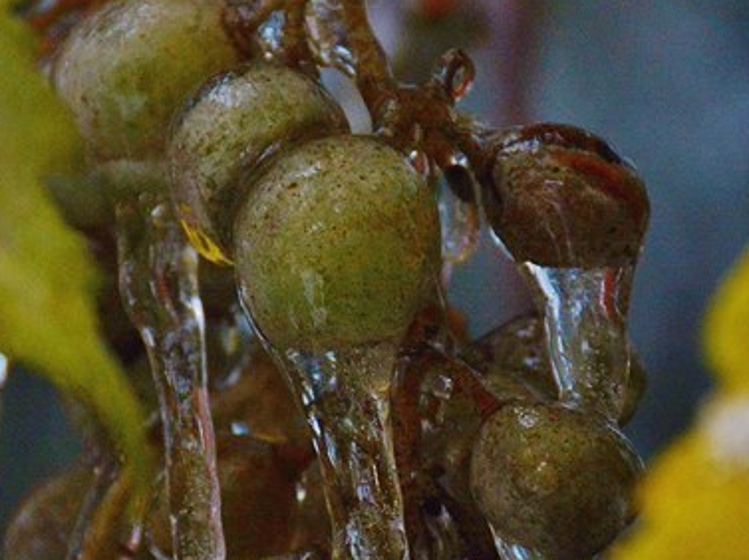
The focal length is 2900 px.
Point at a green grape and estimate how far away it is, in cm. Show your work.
Location: (336, 245)
Edge pixels: (295, 350), (376, 138)
Apparent span = sqrt((376 - 295)**2 + (350 - 138)**2) = 227 px
Actual span ~ 1.4 cm
Distance from the camera = focal length * actual span / apparent span = 2900 * 1.4 / 227 = 17.9 cm
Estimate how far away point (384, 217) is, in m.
0.18
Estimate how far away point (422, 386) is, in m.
0.19
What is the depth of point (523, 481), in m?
0.18
